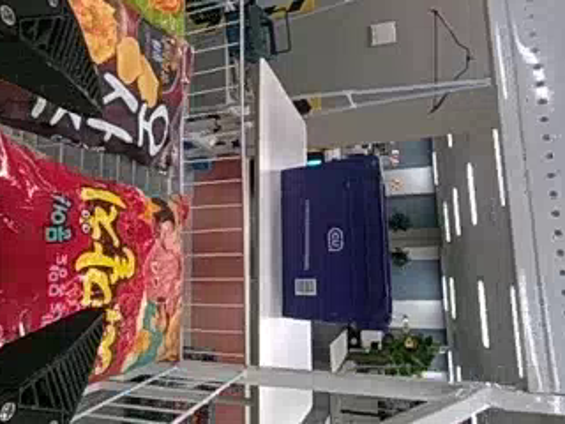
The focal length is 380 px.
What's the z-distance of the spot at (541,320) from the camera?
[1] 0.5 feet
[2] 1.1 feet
2
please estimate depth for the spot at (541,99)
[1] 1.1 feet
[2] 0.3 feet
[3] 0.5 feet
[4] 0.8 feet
1
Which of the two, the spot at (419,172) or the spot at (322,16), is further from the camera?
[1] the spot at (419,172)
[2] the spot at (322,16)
1
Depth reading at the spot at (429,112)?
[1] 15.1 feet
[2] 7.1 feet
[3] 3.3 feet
2
